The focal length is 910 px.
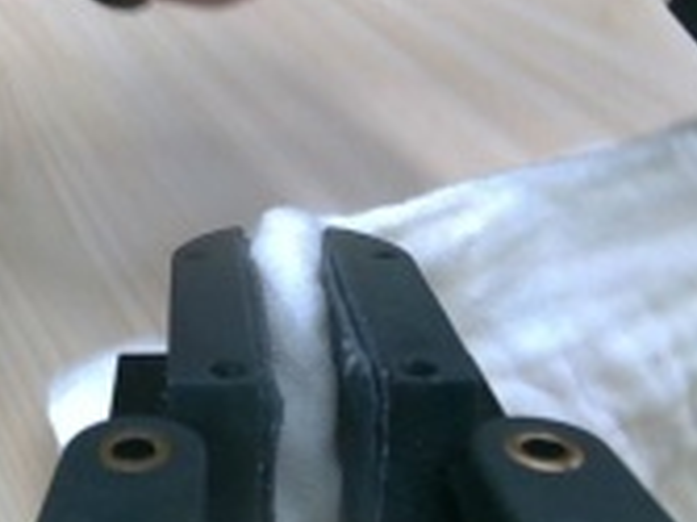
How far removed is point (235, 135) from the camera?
0.817ft

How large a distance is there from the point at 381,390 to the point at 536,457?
0.013 metres

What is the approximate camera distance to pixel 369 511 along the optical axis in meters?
0.079

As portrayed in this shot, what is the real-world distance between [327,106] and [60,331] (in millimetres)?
98

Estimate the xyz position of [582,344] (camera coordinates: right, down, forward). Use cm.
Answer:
(3.1, 1.1, 13.2)

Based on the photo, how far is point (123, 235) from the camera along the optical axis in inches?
8.96

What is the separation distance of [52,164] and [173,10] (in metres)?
0.075

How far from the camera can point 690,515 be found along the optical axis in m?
0.178

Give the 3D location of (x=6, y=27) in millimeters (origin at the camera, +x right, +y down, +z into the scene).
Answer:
(-114, -78, 289)

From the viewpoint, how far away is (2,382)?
7.91 inches

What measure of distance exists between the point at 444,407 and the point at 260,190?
6.46 inches

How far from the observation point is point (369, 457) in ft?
0.258

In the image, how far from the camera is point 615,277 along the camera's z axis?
13.9 centimetres

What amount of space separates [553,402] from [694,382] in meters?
0.019

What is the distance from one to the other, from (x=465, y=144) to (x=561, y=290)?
11.3cm

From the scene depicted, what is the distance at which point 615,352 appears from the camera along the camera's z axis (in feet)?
0.430

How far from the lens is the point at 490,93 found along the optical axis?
255mm

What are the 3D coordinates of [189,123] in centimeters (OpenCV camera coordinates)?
(-4.5, -3.9, 25.4)
